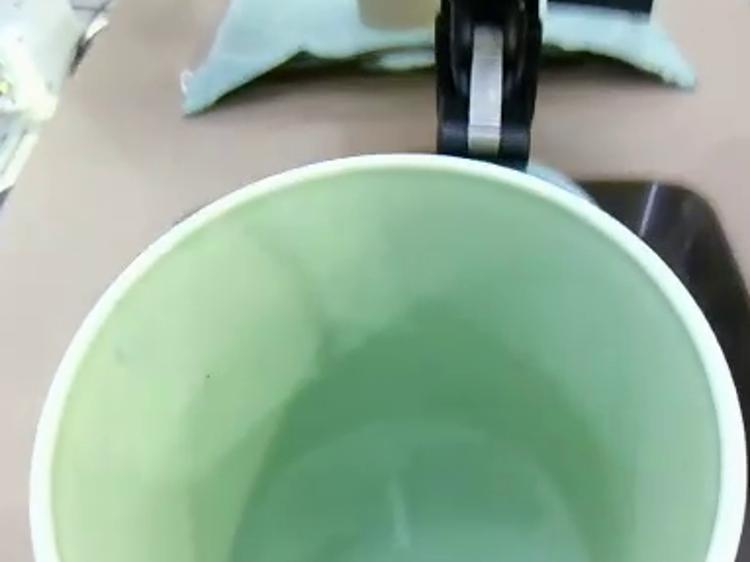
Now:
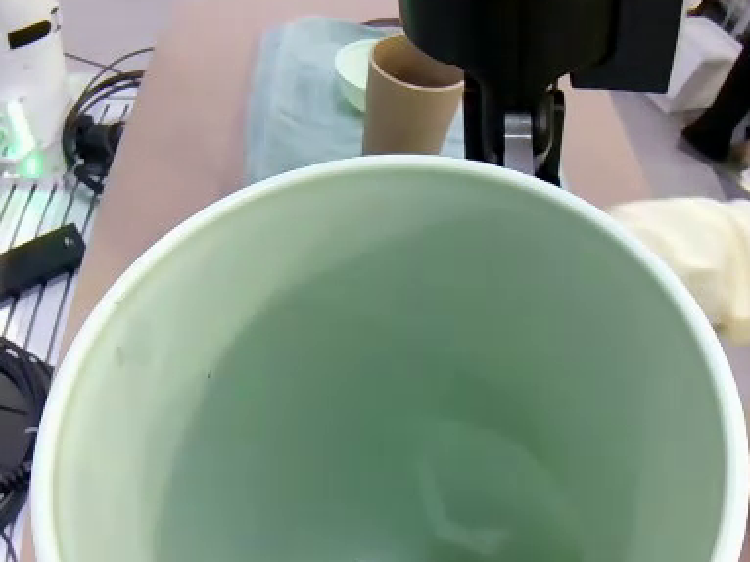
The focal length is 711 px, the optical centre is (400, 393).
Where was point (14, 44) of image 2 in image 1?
out of view
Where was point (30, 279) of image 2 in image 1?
hidden
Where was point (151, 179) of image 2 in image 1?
[122, 58]
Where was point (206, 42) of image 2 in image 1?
out of view
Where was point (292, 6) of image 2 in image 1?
out of view
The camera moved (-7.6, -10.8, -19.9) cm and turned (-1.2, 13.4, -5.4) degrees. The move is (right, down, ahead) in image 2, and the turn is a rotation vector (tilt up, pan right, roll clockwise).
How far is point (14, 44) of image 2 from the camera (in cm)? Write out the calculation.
Match in image 1: out of view, so can't triangulate
Depth ≈ 69.5 cm
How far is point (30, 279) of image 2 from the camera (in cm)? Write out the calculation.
Match in image 1: hidden, so can't triangulate
Depth ≈ 73.0 cm
